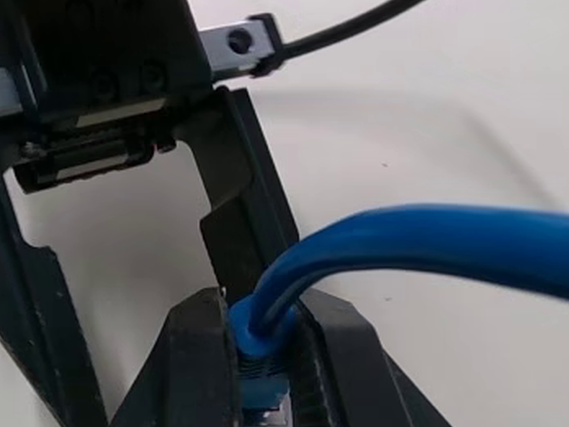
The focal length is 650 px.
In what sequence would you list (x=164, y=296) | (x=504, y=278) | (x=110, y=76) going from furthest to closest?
(x=164, y=296), (x=110, y=76), (x=504, y=278)

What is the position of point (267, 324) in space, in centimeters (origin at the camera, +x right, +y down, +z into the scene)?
(-0.2, 1.4, 7.8)

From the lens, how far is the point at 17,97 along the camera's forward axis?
120mm

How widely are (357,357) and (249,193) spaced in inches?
2.81

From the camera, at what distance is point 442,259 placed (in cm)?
5.7

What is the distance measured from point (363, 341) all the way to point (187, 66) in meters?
0.076

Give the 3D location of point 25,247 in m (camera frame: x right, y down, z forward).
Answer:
(-0.052, 0.007, 0.123)

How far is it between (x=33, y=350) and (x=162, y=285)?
64 millimetres

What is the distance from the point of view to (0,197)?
0.123 metres

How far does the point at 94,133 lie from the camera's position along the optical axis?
13.7 centimetres

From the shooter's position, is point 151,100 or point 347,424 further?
point 151,100

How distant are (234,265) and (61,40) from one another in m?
0.061

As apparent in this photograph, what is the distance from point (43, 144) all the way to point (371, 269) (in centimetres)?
9.1

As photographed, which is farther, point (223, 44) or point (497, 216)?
point (223, 44)

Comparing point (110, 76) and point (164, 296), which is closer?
point (110, 76)

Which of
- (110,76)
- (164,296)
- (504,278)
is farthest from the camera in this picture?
(164,296)

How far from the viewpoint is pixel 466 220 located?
5.5 cm

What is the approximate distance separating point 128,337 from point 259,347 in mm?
95

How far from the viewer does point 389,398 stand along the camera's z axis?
2.76 inches

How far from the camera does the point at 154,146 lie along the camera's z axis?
0.153 metres

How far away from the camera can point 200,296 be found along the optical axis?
8.9 centimetres

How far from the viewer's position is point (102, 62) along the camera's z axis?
4.79 inches

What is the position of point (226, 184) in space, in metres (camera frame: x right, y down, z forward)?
(-0.013, -0.006, 0.148)
